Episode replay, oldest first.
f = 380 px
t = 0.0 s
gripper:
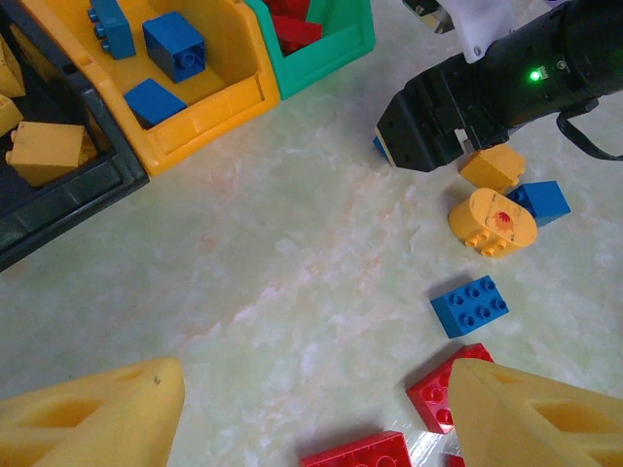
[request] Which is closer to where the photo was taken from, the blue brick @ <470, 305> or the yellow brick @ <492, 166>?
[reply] blue brick
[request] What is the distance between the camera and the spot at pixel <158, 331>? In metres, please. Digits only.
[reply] 0.249
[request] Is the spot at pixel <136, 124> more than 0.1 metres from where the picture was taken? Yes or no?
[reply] Yes.
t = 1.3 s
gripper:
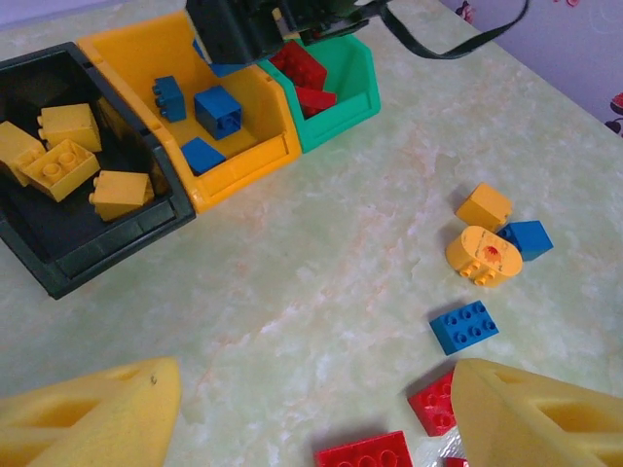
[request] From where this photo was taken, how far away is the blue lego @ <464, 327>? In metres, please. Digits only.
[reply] 0.330
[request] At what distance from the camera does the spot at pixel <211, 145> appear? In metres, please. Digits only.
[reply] 0.395
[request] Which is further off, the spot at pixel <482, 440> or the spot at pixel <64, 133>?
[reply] spot at pixel <64, 133>
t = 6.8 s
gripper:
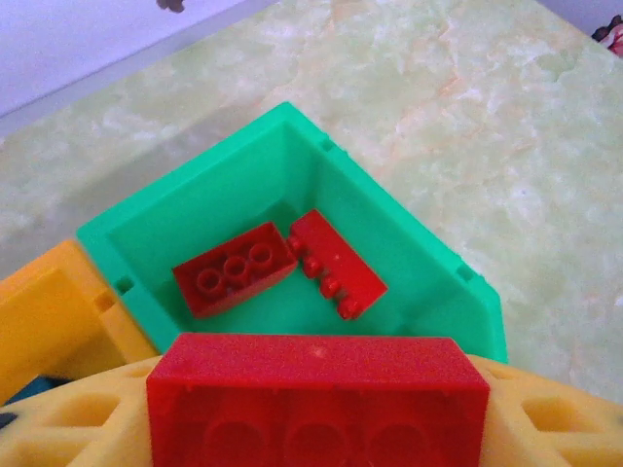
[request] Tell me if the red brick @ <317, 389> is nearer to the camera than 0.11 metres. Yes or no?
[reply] Yes.
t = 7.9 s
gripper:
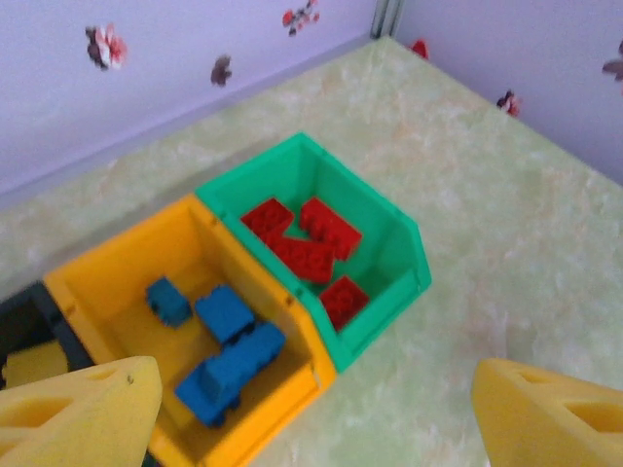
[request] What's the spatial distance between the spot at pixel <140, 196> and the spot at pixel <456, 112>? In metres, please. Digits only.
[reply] 0.423
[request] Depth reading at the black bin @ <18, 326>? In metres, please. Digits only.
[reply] 0.259
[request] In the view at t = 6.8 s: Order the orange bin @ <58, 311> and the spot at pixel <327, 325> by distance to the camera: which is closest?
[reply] orange bin @ <58, 311>
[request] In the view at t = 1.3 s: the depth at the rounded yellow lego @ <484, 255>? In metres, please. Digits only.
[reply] 0.356
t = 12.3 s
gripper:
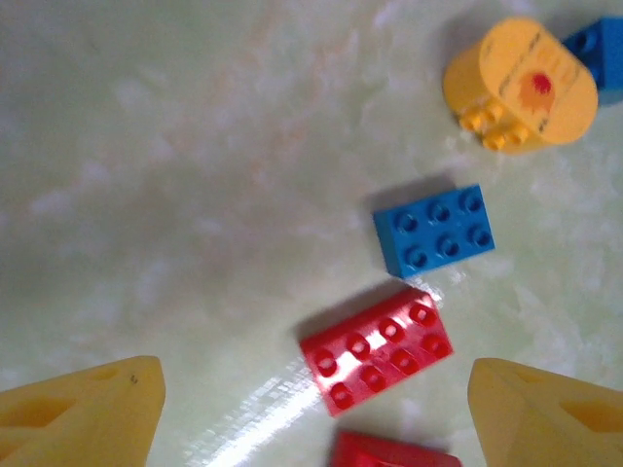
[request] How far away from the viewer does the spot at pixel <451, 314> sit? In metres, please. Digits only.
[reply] 0.195
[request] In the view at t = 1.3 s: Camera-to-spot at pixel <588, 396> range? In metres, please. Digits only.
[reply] 0.070
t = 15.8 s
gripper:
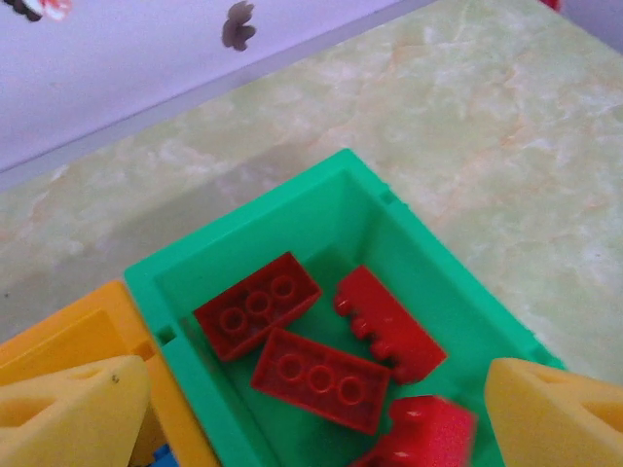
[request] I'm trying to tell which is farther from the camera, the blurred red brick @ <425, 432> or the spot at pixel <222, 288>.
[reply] spot at pixel <222, 288>
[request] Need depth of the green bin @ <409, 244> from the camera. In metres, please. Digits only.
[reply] 0.174
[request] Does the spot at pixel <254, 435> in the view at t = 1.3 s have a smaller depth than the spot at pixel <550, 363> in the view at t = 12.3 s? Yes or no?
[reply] No.
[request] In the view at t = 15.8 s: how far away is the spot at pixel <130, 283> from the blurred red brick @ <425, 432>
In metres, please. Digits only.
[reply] 0.133
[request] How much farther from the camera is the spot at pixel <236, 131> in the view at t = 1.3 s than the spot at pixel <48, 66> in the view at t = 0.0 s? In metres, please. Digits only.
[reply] 0.177
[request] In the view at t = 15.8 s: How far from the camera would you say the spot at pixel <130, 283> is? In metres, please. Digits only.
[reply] 0.155
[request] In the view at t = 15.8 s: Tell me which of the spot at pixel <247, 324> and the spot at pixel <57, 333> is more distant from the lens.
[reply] spot at pixel <247, 324>
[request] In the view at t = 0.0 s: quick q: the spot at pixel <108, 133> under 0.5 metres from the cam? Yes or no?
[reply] Yes.
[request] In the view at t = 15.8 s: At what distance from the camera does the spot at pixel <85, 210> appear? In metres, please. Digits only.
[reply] 0.261
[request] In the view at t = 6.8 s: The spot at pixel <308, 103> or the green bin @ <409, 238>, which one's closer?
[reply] green bin @ <409, 238>
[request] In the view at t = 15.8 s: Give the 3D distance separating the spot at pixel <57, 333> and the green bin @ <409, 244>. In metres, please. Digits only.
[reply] 0.149
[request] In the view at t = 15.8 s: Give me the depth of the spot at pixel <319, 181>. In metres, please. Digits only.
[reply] 0.181
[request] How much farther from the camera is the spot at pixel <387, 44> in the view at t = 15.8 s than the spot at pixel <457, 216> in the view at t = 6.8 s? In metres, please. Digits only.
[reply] 0.080
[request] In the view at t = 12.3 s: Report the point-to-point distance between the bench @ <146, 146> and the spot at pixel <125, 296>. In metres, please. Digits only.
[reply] 0.067
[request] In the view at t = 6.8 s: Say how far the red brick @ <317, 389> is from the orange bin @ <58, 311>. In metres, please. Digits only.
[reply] 0.161
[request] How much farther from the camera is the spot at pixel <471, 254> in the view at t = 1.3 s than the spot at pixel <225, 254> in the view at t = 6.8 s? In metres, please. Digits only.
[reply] 0.134
